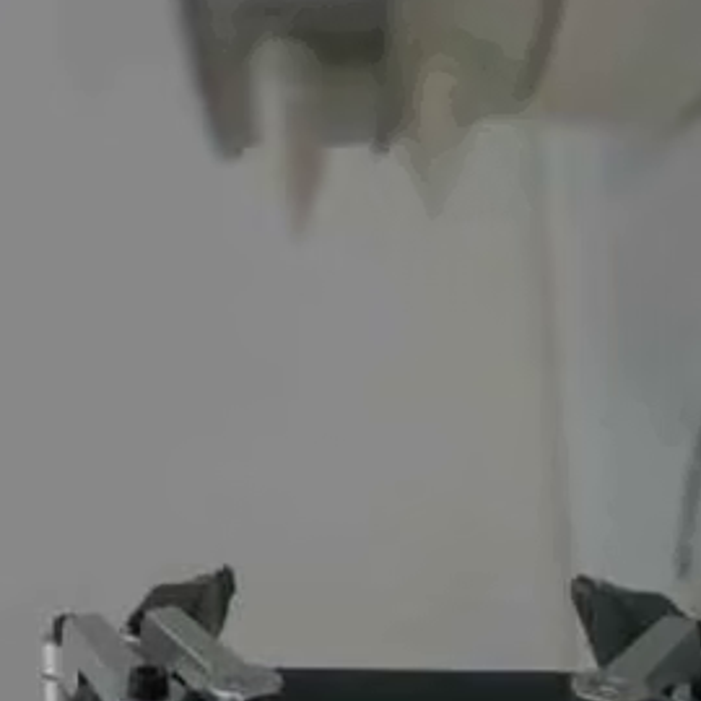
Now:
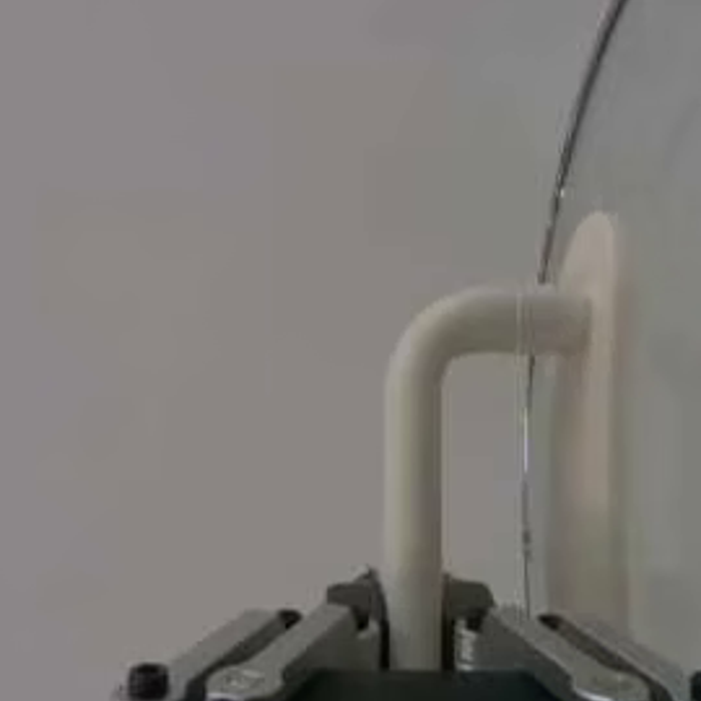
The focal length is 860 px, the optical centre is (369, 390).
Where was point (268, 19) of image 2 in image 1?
out of view
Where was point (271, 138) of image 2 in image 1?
out of view
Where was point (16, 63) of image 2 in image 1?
out of view
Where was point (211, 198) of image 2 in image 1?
out of view
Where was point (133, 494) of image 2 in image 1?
out of view
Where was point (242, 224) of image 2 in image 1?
out of view
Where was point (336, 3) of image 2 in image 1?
out of view
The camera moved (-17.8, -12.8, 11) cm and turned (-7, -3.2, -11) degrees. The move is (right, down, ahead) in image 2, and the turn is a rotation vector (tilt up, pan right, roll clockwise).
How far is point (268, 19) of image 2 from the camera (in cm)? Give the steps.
Same point in image 1: out of view, so can't triangulate
Depth ≈ 52.7 cm
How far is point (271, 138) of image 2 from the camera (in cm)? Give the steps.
Same point in image 1: out of view, so can't triangulate
Depth ≈ 52.6 cm
